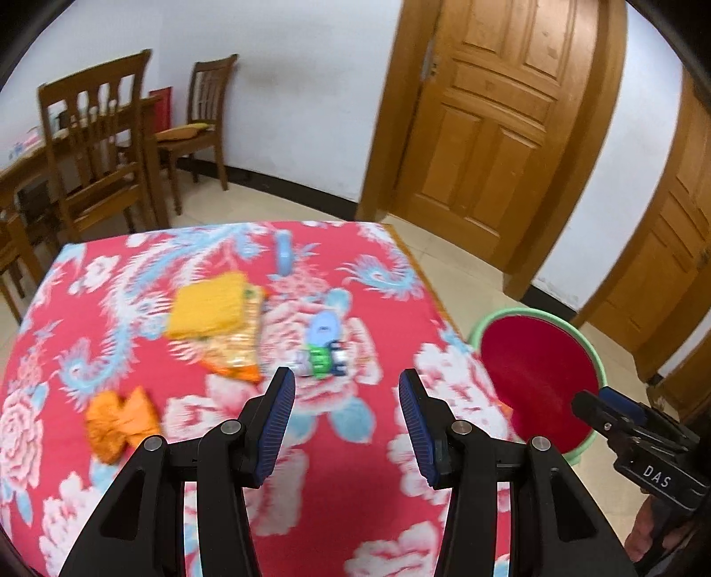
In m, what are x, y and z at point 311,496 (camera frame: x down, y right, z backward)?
(0.131, -0.026, -0.152)

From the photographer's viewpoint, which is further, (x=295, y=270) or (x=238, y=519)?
(x=295, y=270)

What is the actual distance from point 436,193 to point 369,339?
1.39 metres

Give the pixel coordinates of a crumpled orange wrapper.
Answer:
(120, 421)

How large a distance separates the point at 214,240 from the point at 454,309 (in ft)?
3.40

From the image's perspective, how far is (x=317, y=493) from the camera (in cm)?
15.5

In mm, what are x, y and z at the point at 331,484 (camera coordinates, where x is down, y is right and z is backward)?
(126, -12, -161)

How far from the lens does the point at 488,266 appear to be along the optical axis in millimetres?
1426

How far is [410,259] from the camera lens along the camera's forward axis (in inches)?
14.35

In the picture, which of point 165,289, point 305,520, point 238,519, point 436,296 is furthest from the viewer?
point 436,296

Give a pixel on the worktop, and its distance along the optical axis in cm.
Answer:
(311, 511), 14.5 cm

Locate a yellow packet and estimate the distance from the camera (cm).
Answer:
[209, 306], 21.0 cm

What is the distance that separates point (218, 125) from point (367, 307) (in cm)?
163.3

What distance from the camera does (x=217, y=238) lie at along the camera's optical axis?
328mm

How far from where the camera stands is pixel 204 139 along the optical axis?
47.63 inches

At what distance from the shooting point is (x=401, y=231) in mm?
1496

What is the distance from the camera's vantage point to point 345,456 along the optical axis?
17.7 centimetres

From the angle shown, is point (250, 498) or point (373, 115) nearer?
point (250, 498)

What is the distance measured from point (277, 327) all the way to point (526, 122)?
4.715 ft

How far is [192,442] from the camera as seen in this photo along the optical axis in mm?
71
